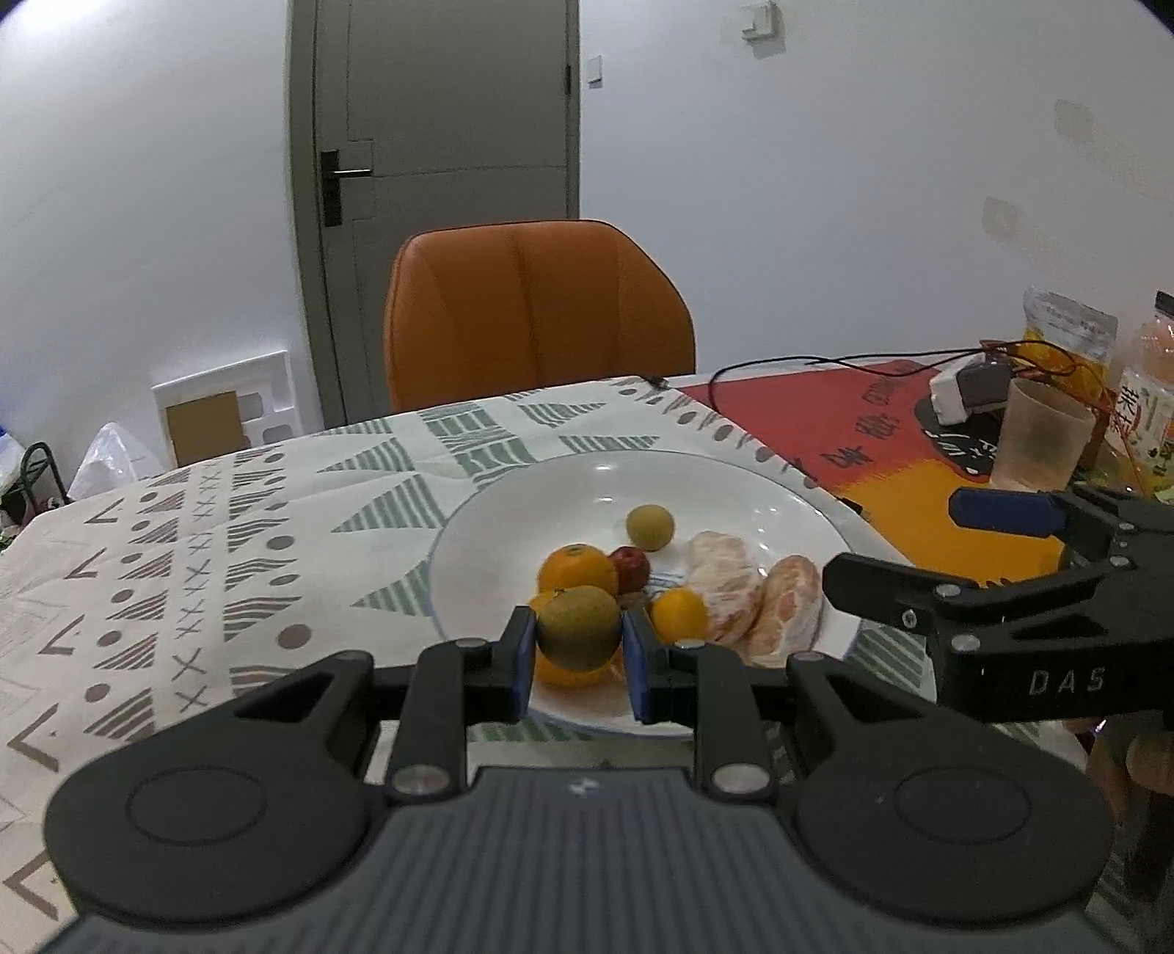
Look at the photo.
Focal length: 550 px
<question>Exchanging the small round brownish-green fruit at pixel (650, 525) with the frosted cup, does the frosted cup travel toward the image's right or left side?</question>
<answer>Left.</answer>
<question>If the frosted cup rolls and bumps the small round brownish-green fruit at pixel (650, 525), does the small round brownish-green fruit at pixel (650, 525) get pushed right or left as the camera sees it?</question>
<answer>Left.</answer>
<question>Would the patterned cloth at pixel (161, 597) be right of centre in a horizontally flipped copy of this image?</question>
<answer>Yes.</answer>
